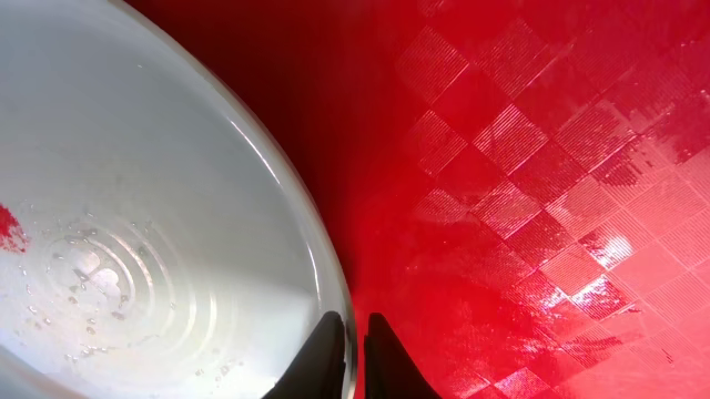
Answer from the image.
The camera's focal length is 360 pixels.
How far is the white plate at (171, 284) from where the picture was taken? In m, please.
0.12

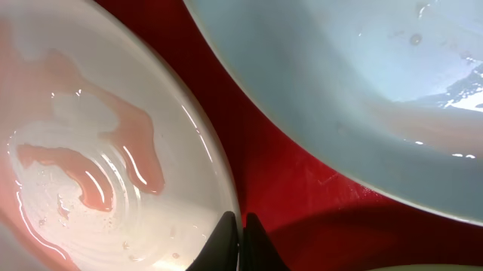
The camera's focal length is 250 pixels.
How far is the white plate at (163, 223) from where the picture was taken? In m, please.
0.12

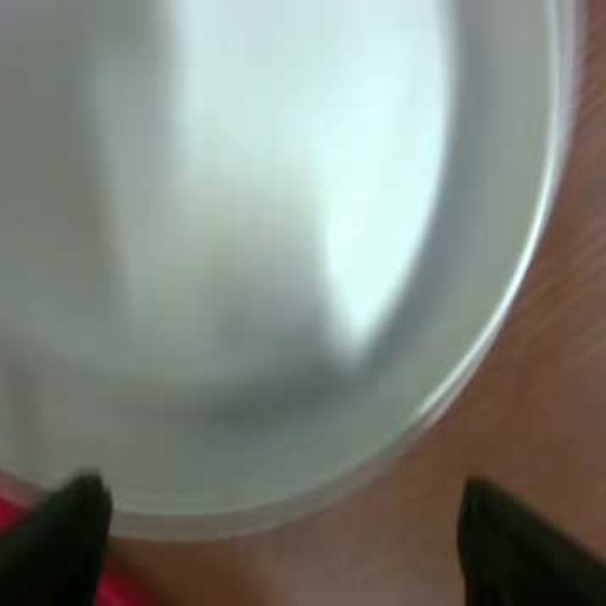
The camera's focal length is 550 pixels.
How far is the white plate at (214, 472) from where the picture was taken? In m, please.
0.16

